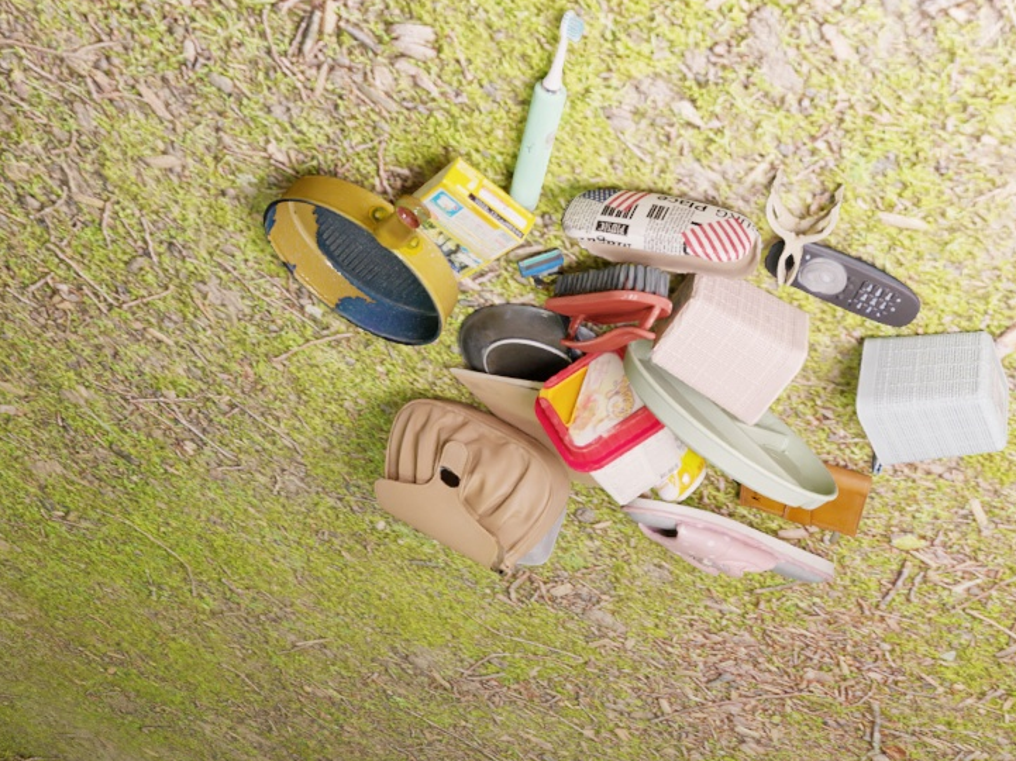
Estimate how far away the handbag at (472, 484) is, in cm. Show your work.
Edge pixels: (387, 439), (559, 530)
Physical span across the view ≈ 20.6 cm
Apparent span = √((559 − 387)² + (530 − 439)²) = 195 px
Focal length ≈ 1290 px
Distance = focal length × physical span ÷ apparent span = 1290 × 20.6 ÷ 195 = 136.3 cm
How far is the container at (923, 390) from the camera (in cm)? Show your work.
Edge pixels: (855, 400), (1009, 400)
Physical span across the view ≈ 13.4 cm
Apparent span = 1009 − 855 = 154 px
Distance = focal length × physical span ÷ apparent span = 1290 × 13.4 ÷ 154 = 112.2 cm
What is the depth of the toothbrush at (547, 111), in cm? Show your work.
Edge pixels: (572, 10), (520, 204)
Physical span across the view ≈ 16.2 cm
Apparent span = √((572 − 520)² + (204 − 10)²) = 201 px
Distance = focal length × physical span ÷ apparent span = 1290 × 16.2 ÷ 201 = 104.0 cm
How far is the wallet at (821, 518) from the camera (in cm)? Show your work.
Edge pixels: (739, 487), (860, 519)
Physical span across the view ≈ 13.1 cm
Apparent span = √((860 − 739)² + (519 − 487)²) = 125 px
Distance = focal length × physical span ÷ apparent span = 1290 × 13.1 ÷ 125 = 135.2 cm
